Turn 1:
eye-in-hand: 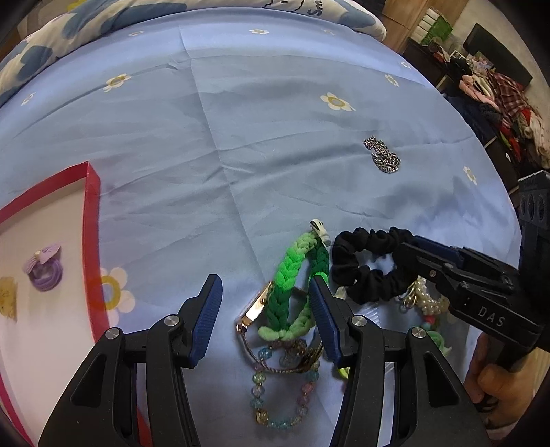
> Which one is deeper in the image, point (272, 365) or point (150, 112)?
Point (150, 112).
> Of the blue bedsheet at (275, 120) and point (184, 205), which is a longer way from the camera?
The blue bedsheet at (275, 120).
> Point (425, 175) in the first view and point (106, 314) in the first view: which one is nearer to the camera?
Point (106, 314) in the first view.
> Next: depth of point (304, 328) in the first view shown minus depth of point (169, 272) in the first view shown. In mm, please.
-20 mm.
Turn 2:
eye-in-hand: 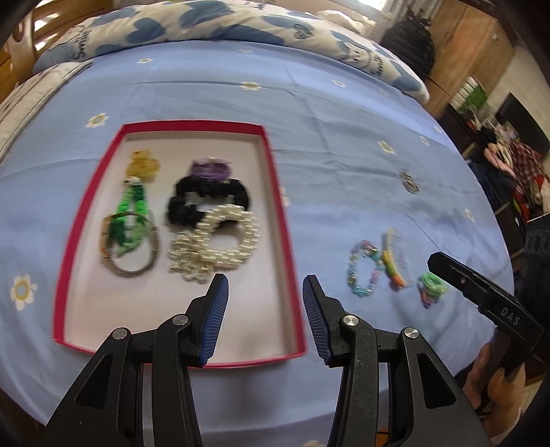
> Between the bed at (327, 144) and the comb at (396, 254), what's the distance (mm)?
211 mm.
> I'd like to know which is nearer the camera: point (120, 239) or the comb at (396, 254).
Point (120, 239).
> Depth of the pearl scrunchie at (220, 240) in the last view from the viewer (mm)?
203 mm.
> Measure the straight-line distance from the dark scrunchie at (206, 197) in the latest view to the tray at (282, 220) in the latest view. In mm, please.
86 mm.
